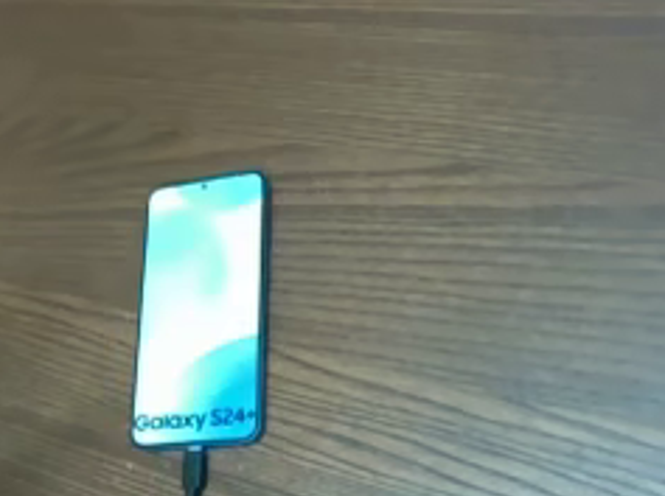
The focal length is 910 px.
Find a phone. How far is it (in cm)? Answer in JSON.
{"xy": [203, 284], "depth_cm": 51.0}
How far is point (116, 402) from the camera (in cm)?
51.5
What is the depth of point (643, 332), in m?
0.420
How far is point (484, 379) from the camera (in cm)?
44.1
